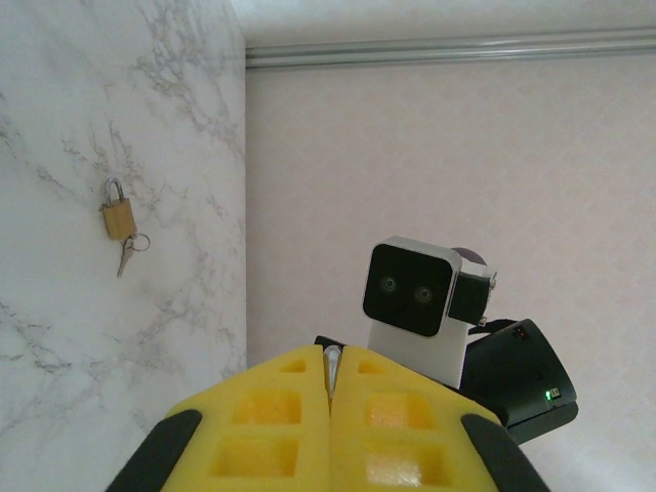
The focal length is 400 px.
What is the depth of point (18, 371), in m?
0.201
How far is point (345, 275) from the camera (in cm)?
73.8
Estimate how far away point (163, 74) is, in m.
0.381
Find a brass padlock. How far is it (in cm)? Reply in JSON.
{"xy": [119, 219], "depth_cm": 28.4}
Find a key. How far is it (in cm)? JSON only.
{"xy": [128, 246], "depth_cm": 30.9}
